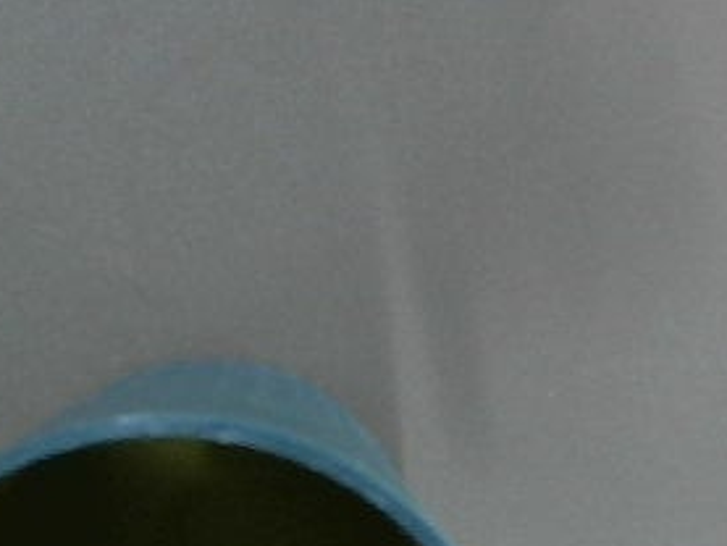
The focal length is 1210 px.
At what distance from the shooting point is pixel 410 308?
0.227 m

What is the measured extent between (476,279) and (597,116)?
3.8cm

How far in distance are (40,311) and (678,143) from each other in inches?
4.84

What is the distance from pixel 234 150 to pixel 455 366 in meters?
0.057

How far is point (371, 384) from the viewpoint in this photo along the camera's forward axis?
0.226m

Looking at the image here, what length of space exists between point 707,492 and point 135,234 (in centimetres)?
11.8

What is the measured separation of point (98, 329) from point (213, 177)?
0.115 feet

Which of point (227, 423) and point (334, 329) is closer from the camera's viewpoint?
point (227, 423)

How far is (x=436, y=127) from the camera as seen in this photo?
0.741 ft

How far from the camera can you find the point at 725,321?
0.762 feet

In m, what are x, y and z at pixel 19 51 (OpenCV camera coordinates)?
(-0.063, -0.040, 0.219)

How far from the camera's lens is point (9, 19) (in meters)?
0.218

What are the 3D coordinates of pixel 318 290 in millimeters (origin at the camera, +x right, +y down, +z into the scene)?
(-8, 3, 225)

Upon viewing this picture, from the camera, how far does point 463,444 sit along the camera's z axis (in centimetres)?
22.9

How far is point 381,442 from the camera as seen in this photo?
22.6 cm

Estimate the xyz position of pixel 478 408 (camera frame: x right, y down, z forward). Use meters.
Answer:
(0.022, 0.025, 0.229)

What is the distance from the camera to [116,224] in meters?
0.221

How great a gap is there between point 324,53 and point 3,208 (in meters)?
0.065

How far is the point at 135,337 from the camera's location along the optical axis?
223 mm
